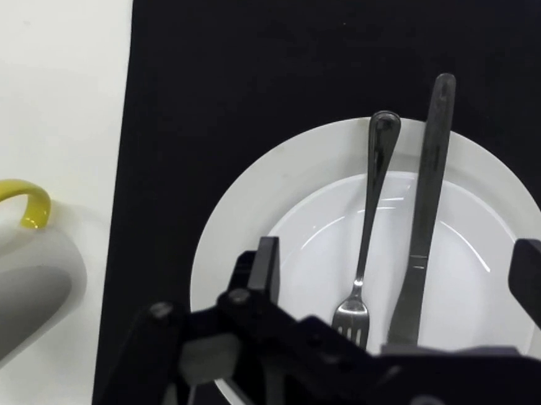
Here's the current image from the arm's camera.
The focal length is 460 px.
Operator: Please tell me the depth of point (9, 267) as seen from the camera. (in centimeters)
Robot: I'd estimate 28.0 cm.
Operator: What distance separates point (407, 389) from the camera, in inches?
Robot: I'd say 3.0 in.
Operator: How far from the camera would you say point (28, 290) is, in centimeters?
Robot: I'd estimate 28.8 cm.
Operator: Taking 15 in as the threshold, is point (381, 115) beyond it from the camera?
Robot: No
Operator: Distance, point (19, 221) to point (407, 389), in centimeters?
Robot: About 31.5 cm, straight-line.
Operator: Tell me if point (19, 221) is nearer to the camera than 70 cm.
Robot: Yes
